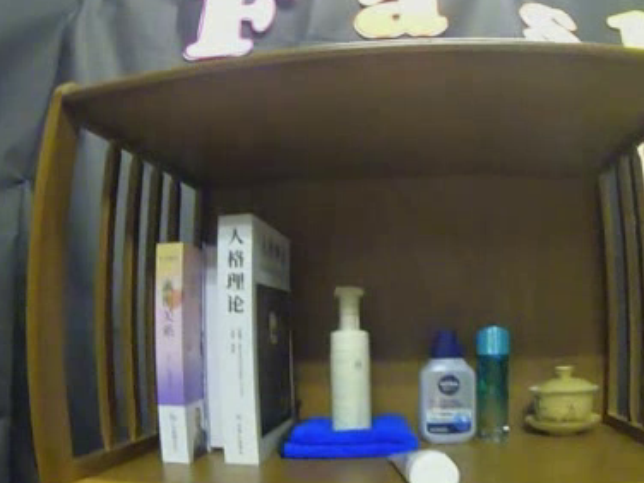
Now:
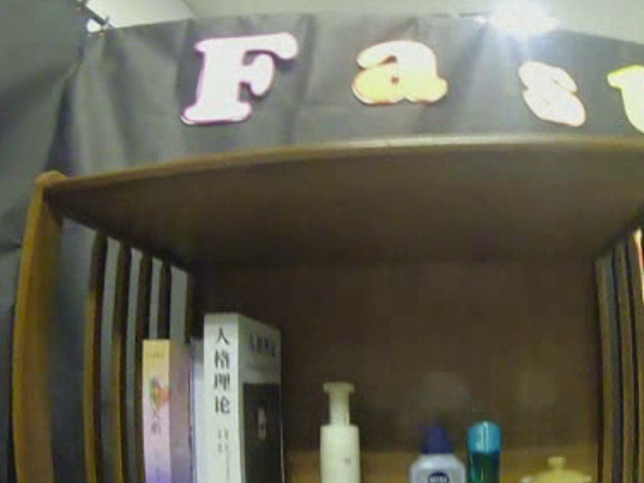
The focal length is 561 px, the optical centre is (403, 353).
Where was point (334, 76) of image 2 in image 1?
[336, 13]
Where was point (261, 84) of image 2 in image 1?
[262, 22]
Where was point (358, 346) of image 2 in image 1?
[366, 257]
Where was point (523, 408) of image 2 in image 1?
[531, 314]
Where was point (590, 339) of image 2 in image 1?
[593, 254]
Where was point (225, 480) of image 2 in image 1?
[237, 382]
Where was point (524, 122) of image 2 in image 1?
[525, 57]
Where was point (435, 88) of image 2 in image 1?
[436, 24]
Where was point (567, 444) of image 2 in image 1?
[575, 353]
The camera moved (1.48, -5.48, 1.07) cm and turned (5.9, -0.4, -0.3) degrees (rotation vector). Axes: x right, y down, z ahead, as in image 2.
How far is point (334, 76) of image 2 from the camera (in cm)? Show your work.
Same point in image 1: (336, 13)
Lens distortion: too large to triangulate
Estimated depth ≈ 114.8 cm
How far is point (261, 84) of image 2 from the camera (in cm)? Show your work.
Same point in image 1: (262, 22)
Lens distortion: too large to triangulate
Estimated depth ≈ 114.2 cm
